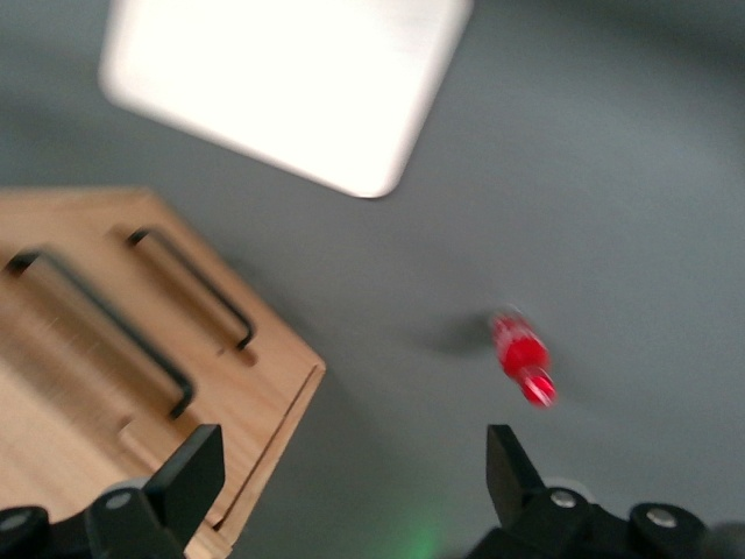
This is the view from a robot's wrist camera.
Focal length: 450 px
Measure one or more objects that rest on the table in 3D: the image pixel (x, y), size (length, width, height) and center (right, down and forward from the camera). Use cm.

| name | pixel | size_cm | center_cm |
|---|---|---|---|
| red bottle | [522, 355] | [4.8, 4.2, 16.3] | [16.8, 8.0, 50.8] |

